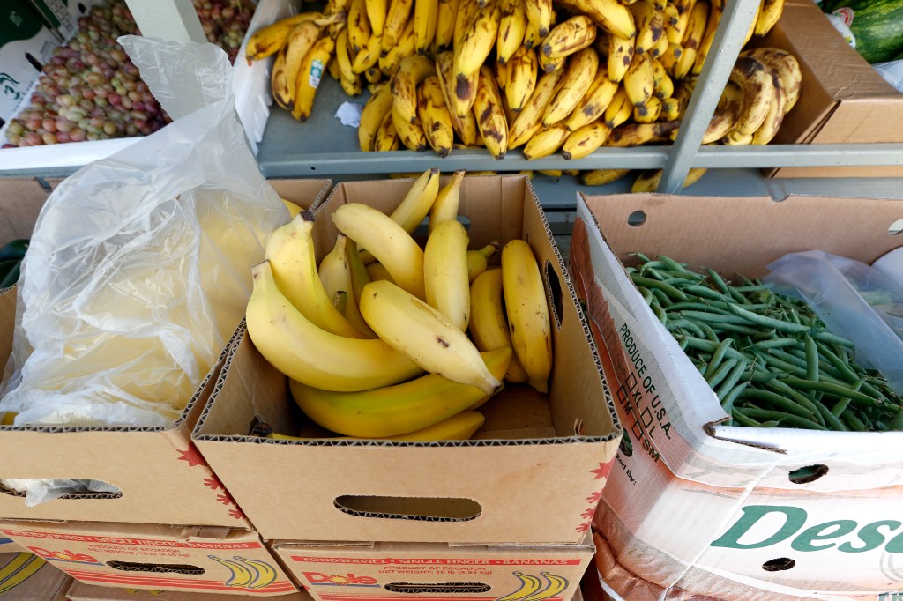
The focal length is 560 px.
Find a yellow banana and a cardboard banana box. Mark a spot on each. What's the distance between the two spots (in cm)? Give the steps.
Yellow banana: at (396, 403), depth ≈ 40.8 cm
Cardboard banana box: at (430, 479), depth ≈ 33.1 cm
Difference across the image ≈ 4.2 cm
Depth difference = 40.8 − 33.1 = 7.7 cm
Distance = √(difference across the image² + depth difference²) = √(4.2² + 7.7²) = 8.8 cm
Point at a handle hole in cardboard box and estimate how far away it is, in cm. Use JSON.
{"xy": [409, 508], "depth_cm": 40.8}
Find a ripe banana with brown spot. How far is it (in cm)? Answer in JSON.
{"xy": [526, 312], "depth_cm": 45.1}
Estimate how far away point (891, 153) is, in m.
0.619
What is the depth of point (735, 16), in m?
0.487
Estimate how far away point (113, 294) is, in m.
0.396
